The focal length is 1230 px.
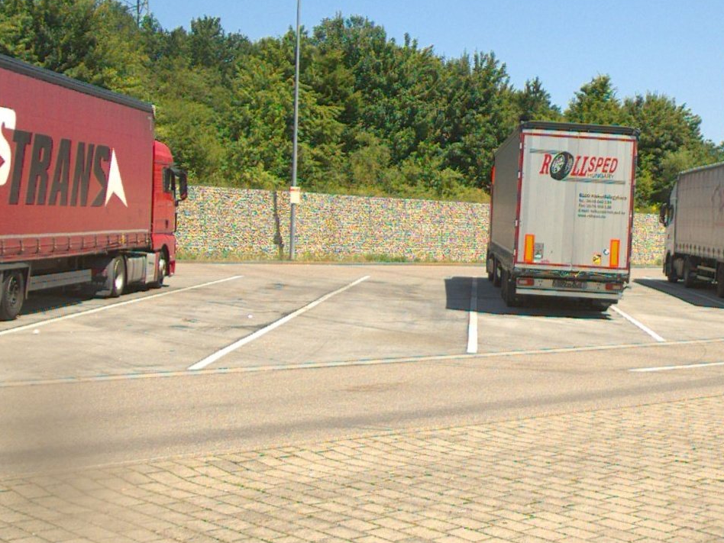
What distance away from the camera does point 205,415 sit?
1129 cm

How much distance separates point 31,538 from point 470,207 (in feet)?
166

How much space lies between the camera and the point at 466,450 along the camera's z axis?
8523 millimetres

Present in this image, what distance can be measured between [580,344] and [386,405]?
959cm

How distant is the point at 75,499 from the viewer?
694 centimetres

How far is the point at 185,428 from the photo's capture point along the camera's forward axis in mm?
10395

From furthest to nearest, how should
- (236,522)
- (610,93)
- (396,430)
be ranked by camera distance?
(610,93), (396,430), (236,522)

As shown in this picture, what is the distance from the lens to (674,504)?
688 centimetres

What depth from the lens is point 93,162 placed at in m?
24.4

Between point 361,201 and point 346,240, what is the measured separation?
191 cm

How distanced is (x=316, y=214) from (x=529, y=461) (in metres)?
42.3

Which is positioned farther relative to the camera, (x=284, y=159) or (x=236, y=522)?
(x=284, y=159)

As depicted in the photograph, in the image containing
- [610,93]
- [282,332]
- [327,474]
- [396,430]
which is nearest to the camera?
[327,474]

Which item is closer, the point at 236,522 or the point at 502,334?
the point at 236,522

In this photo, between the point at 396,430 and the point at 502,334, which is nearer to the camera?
the point at 396,430

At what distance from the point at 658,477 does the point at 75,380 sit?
8.53 m

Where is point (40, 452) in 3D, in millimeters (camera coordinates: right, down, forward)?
(-2303, 1241, 9223)

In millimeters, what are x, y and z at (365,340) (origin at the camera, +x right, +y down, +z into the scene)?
(57, 1059, 20071)

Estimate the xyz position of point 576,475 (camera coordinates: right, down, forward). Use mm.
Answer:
(1350, 1229, 7716)

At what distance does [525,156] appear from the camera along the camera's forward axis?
2643 cm

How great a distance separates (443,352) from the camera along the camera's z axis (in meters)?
18.8

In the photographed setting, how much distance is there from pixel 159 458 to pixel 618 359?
10894 mm

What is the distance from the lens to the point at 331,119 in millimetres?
53858
